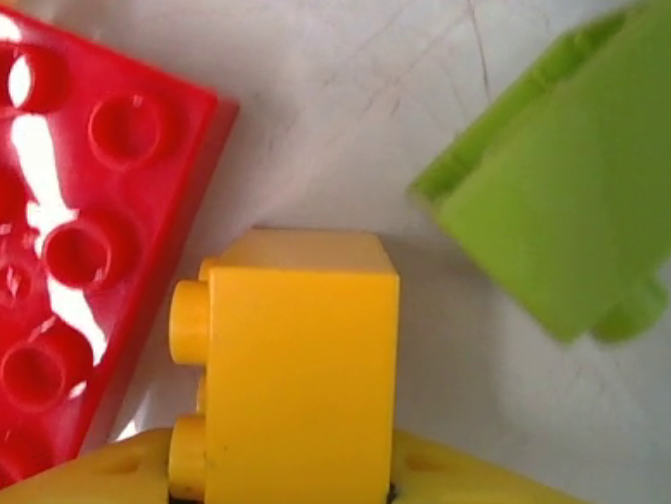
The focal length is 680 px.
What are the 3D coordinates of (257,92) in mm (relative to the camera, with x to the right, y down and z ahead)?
(-11, -23, 96)

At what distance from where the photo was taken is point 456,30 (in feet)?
0.311

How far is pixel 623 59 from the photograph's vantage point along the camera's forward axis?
0.065m

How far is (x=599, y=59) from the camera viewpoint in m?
0.065

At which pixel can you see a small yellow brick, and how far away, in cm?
[299, 382], 6.8 cm

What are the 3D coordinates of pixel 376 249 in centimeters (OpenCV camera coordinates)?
(0.5, 0.0, 8.5)

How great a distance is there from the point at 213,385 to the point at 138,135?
3.2 centimetres

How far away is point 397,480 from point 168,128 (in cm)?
4.7

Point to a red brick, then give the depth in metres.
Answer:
[31,263], 0.082 metres

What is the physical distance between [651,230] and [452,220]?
0.73 inches

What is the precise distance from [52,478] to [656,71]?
75 millimetres

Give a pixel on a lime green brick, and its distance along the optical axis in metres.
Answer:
(620,185), 0.067 metres

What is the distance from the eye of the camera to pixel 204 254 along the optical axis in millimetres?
100

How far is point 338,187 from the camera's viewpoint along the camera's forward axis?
0.098 metres

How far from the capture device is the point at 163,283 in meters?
0.092

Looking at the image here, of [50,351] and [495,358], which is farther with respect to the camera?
[495,358]

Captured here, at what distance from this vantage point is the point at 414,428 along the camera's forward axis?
10.4cm

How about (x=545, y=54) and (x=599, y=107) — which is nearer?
(x=599, y=107)

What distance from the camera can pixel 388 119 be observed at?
9.7 centimetres
